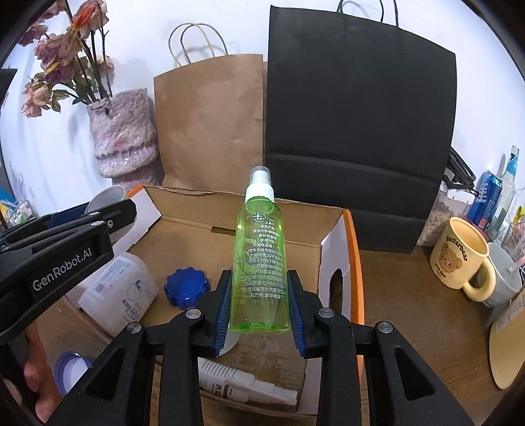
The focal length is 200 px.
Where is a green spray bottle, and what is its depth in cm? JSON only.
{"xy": [259, 289], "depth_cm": 9.2}
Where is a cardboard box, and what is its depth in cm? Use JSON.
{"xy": [194, 232], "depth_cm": 30.4}
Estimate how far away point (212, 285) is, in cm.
22.7
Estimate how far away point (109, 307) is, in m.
0.131
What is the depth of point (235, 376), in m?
0.120
